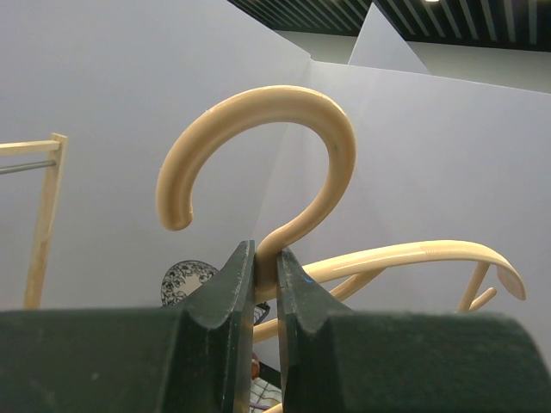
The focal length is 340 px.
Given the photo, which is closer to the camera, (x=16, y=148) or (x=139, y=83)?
(x=16, y=148)

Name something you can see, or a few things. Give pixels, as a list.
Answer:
- cream wooden hanger [288, 103]

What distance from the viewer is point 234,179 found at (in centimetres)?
101.9

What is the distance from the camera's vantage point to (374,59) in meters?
1.300

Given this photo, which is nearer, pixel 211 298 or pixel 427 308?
pixel 211 298

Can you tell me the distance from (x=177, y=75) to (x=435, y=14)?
3052 millimetres

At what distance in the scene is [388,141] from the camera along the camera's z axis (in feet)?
2.827

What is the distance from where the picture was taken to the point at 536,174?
667 mm

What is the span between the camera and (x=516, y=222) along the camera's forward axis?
0.691 metres

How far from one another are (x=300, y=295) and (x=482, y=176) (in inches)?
31.21

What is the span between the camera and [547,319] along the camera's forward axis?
2.176 ft

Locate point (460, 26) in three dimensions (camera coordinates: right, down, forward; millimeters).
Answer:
(1702, -1631, 2964)

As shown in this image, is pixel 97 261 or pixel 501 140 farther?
pixel 97 261

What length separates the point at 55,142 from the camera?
52.6cm

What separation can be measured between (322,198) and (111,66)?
70.7 centimetres

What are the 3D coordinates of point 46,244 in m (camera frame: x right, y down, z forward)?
(-0.391, 0.062, 0.586)

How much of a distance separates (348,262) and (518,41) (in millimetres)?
3726

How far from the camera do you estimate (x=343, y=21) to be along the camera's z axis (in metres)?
3.635
